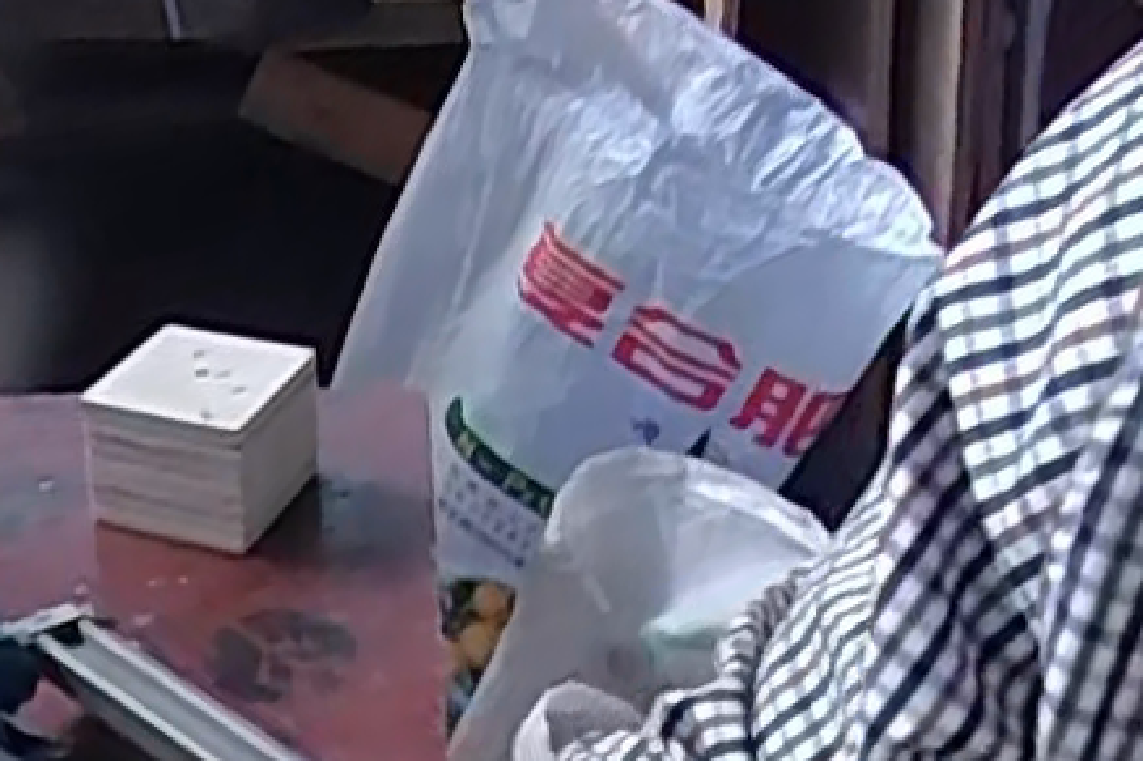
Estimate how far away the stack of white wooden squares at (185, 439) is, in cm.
93.0
